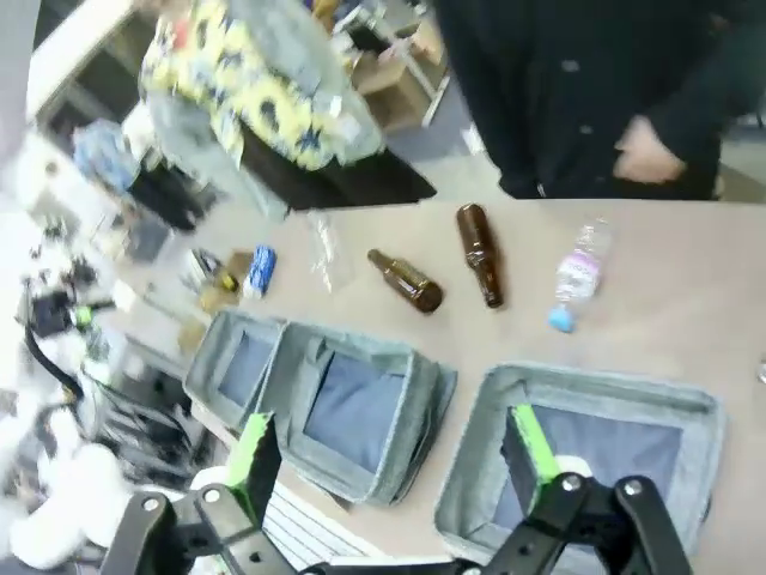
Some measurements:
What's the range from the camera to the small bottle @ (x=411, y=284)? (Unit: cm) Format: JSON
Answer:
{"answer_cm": 69.6}
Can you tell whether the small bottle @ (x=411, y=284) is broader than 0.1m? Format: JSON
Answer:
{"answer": false}
